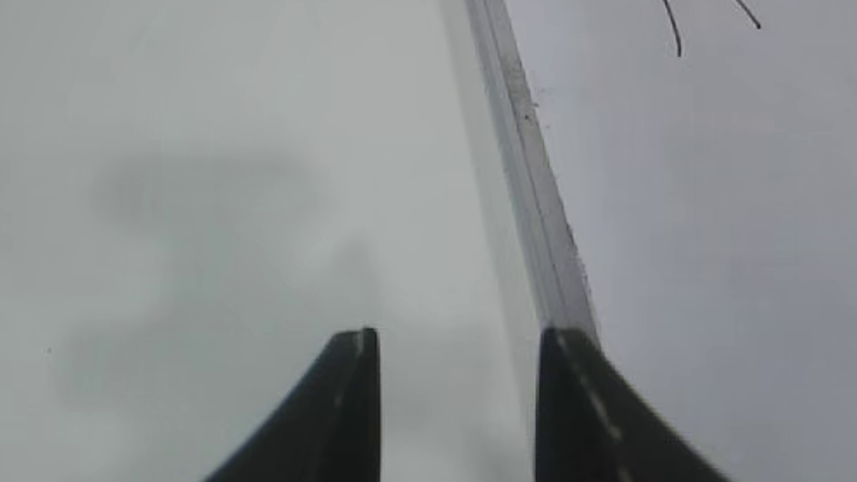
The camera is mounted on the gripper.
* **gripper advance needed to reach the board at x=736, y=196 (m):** 0.279
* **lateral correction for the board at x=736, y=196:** right
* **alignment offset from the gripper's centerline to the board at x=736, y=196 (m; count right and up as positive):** (0.137, -0.084)
